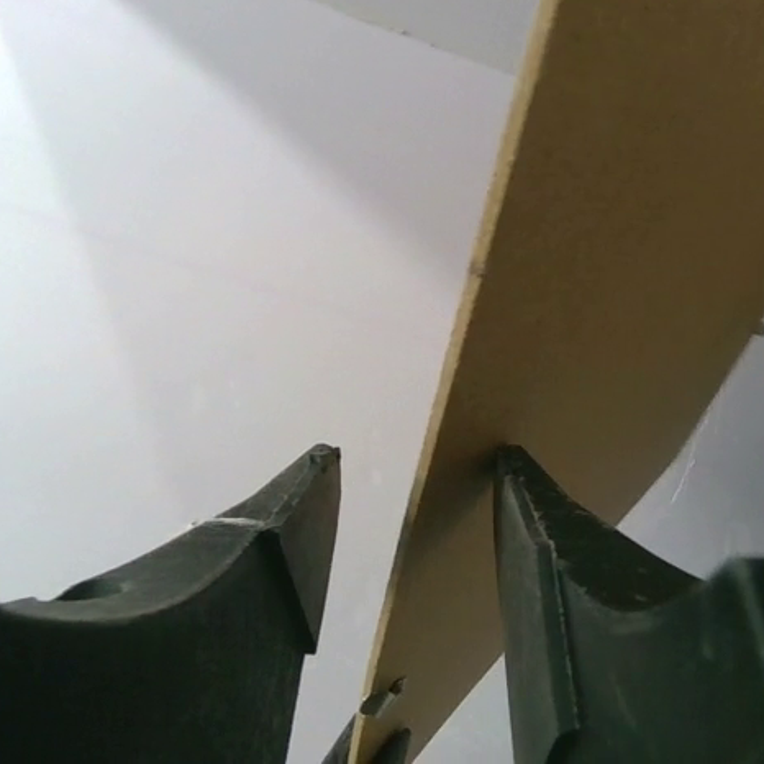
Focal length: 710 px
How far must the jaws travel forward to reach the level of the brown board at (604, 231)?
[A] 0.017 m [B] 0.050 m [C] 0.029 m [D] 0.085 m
A
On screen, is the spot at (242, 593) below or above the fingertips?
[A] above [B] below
B
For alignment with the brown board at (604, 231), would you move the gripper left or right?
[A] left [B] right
B
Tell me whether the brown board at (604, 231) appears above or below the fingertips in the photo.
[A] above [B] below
A
